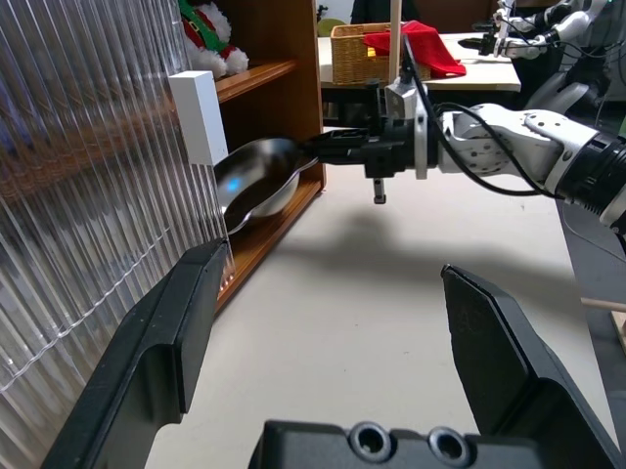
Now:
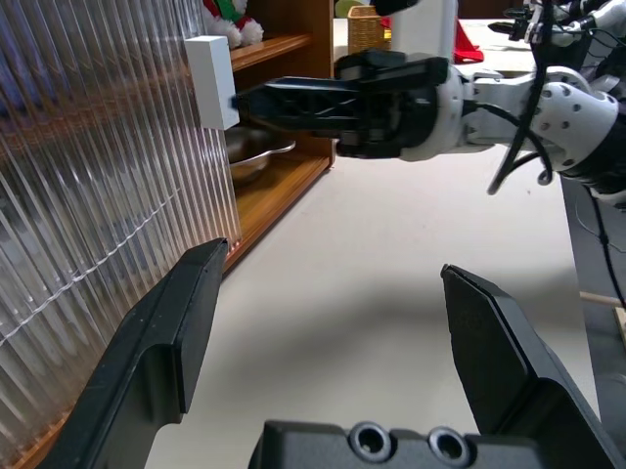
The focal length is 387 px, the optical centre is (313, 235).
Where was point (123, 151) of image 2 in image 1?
[108, 195]
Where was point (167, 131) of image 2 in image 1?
[153, 170]
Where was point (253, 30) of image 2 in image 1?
[238, 59]
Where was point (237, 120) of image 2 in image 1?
[226, 155]
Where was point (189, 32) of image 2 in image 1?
[173, 68]
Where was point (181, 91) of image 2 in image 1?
[167, 128]
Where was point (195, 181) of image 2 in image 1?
[184, 218]
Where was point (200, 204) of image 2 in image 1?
[190, 242]
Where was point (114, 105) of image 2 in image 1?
[96, 148]
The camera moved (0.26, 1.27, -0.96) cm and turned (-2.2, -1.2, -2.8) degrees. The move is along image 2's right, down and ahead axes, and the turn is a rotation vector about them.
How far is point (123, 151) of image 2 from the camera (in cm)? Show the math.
Match in image 1: (108, 195)
Lens distortion: small
With the camera's turn undone = (108, 195) rotated by (2.2, 1.2, 2.8) degrees = (120, 171)
Disparity in y = 171 − 151 = 20 px
Pixels from centre = 171 − 235 = -64 px
Depth = (focal length × move down − pixels from centre × move ahead) ÷ disparity = (387 × 1.27 − (-64) × (-0.96)) ÷ 20 = (491.49 − 61.44) ÷ 20 = 430.05 ÷ 20 = 21.5 cm
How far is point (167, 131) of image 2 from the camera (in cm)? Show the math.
Match in image 1: (153, 170)
Lens distortion: small
With the camera's turn undone = (153, 170) rotated by (2.2, 1.2, 2.8) degrees = (165, 148)
Disparity in y = 148 − 131 = 17 px
Pixels from centre = 148 − 235 = -87 px
Depth = (focal length × move down − pixels from centre × move ahead) ÷ disparity = (387 × 1.27 − (-87) × (-0.96)) ÷ 17 = (491.49 − 83.52) ÷ 17 = 407.97 ÷ 17 = 24.0 cm
